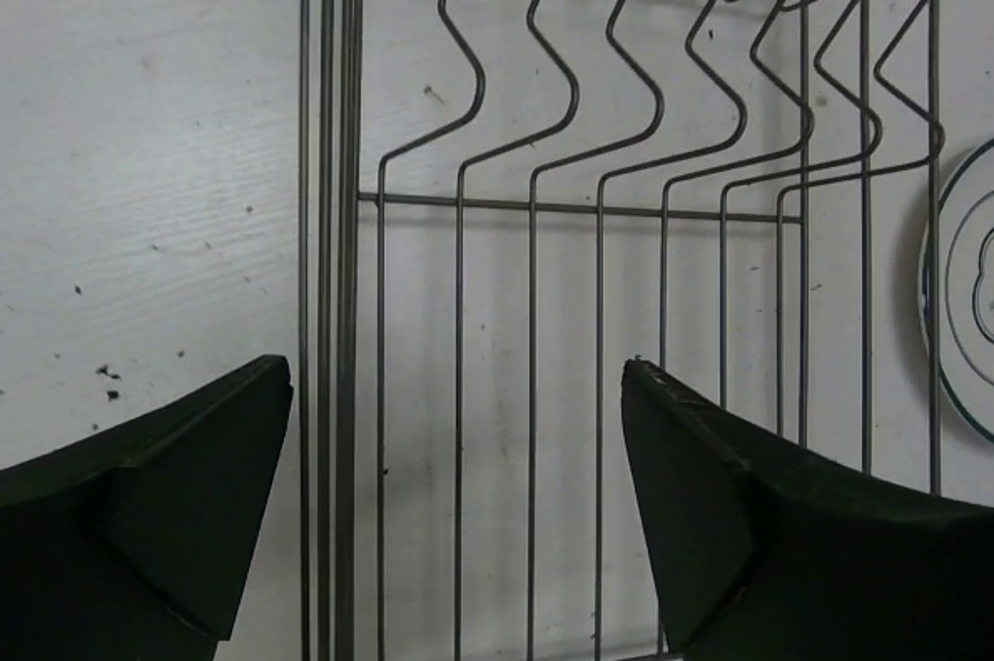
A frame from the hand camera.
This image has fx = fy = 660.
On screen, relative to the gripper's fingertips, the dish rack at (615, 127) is higher.
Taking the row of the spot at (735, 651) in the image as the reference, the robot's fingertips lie above it.
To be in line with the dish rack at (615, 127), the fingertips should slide 6.8 centimetres right.
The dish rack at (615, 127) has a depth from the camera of 29.6 centimetres.
